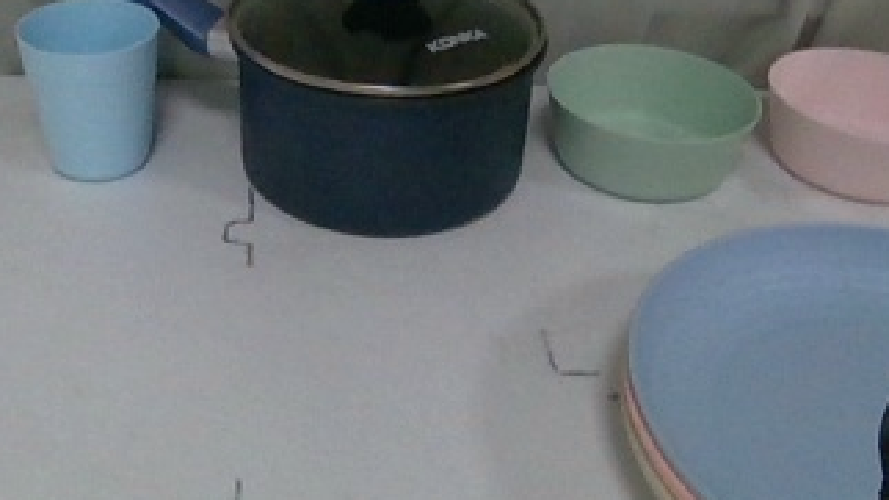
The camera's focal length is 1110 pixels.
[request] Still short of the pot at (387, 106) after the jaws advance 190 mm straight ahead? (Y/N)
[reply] Y.
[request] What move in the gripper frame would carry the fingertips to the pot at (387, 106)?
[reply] Right: 29 mm, down: 170 mm, forward: 386 mm.
